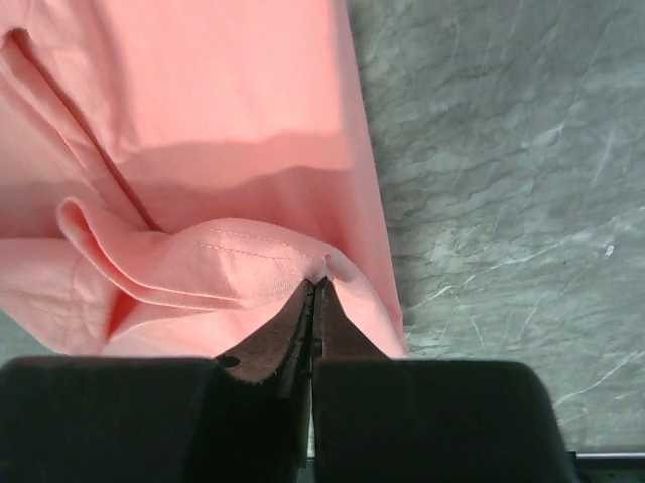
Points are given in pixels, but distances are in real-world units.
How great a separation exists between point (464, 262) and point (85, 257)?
0.188m

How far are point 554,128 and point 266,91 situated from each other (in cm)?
11.9

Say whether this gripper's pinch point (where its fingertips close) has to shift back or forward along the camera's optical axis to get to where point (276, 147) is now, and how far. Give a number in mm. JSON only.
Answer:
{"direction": "forward", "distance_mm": 23}

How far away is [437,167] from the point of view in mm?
180

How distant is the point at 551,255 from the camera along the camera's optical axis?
0.695 feet

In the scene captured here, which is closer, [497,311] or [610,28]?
[610,28]

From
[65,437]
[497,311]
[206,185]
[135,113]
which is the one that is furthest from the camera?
[497,311]

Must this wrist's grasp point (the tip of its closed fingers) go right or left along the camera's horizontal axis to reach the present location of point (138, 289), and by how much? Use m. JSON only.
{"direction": "left", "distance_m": 0.073}

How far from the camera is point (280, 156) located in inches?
6.90

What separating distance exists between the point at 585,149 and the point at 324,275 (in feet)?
0.414

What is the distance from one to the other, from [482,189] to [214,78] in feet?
0.419

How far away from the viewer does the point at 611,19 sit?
0.447 ft

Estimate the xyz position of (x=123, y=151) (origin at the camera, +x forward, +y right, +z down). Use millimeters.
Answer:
(178, -93, -40)

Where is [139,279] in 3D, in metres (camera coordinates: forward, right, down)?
(0.156, -0.076, 0.016)

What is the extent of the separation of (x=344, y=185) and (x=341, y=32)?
0.064m

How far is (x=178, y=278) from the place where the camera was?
15.2cm

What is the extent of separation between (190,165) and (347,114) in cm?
7.6

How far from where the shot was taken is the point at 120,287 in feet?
0.532

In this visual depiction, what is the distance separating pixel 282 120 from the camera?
164 mm

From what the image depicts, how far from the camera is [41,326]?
0.179m

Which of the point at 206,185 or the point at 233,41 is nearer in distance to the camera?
the point at 233,41

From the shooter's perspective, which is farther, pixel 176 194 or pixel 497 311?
pixel 497 311

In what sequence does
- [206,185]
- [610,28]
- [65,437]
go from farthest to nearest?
1. [206,185]
2. [610,28]
3. [65,437]

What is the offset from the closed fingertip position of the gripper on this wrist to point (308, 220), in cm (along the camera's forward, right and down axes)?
(4.5, -0.5, -2.8)

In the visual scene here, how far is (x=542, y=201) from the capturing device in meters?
0.189

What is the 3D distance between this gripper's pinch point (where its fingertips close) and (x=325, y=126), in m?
0.067

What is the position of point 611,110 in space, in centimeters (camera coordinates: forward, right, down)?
(15.7, 11.3, -5.2)
